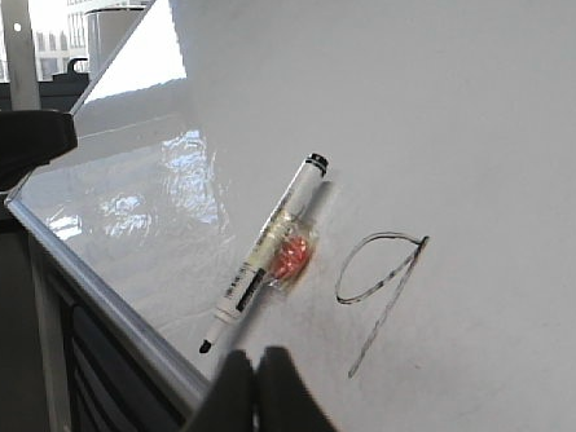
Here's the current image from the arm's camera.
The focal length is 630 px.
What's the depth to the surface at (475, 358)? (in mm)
270
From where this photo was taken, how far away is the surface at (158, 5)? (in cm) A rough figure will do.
93
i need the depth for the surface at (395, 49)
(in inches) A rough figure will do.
17
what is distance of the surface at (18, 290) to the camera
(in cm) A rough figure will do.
104
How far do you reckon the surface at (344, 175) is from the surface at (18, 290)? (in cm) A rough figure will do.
82
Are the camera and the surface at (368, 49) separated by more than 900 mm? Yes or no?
no
